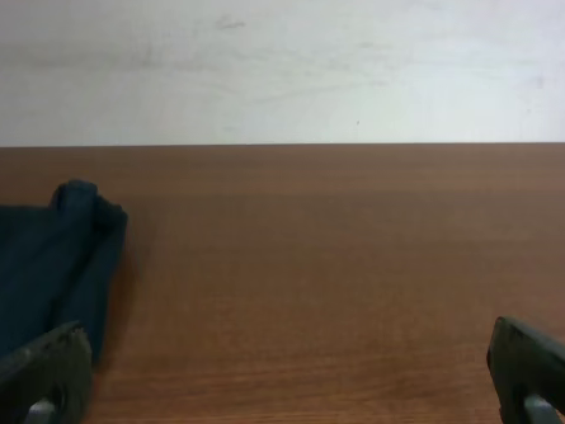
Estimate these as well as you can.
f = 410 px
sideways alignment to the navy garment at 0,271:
20 centimetres left
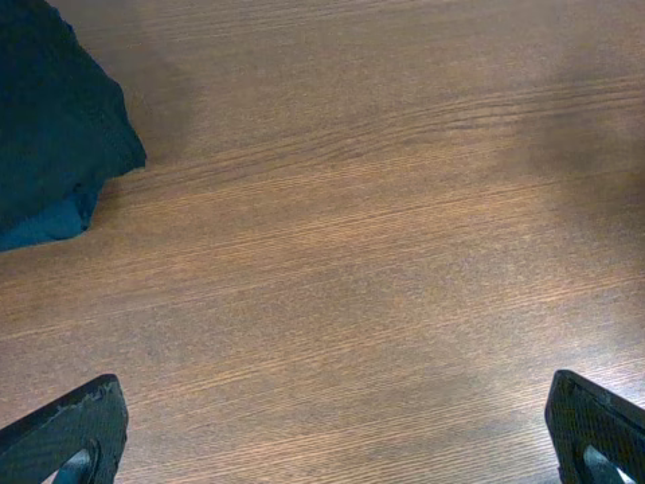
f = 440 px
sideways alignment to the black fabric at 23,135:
23 centimetres left
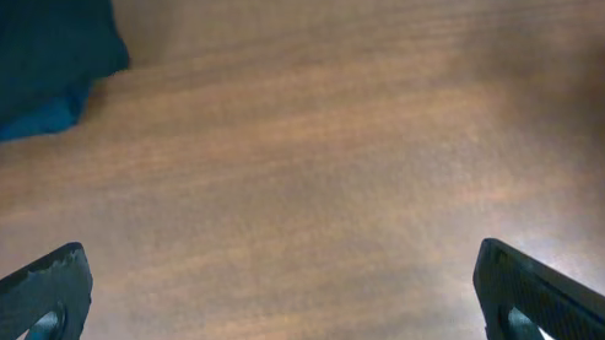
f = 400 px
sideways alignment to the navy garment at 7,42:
23 centimetres left
